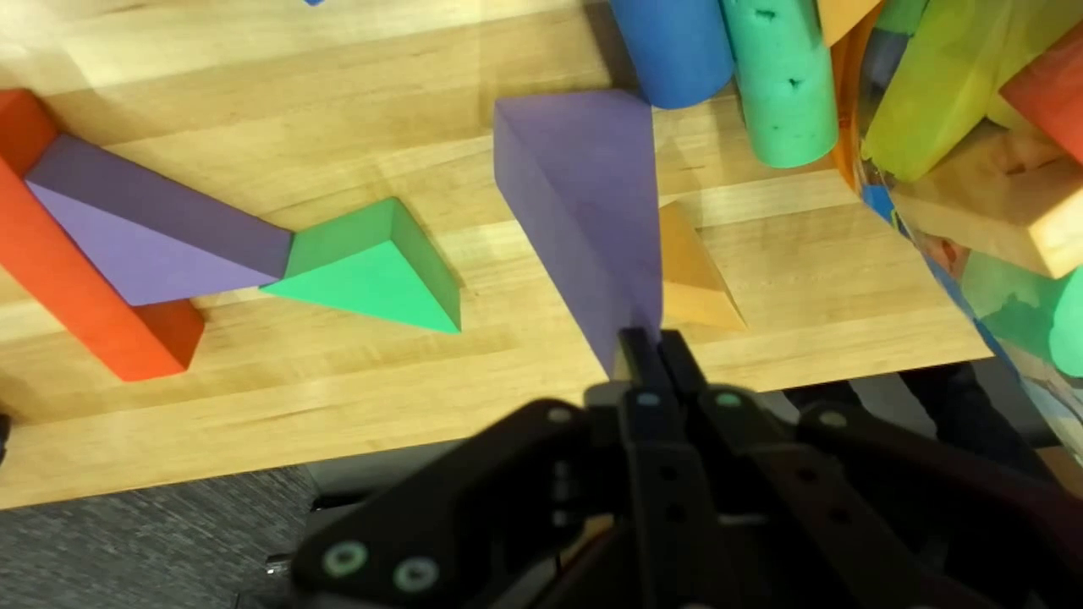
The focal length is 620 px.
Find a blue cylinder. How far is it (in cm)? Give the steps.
Pixel: (677, 51)
Endpoints: (630, 58), (727, 34)
Apparent size = √((727 - 630)² + (58 - 34)²) = 100 px
Physical size ≈ 3.8 cm
Distance from the camera = focal length × physical size / apparent size = 620 × 3.8 / 100 = 23.6 cm
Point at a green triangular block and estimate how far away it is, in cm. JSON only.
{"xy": [381, 266], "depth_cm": 29.5}
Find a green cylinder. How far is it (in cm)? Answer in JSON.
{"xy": [783, 85], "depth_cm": 25.2}
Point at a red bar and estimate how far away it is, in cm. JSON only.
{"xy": [94, 297], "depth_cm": 28.9}
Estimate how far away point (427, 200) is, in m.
0.32
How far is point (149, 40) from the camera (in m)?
0.25
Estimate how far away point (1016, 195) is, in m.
0.20
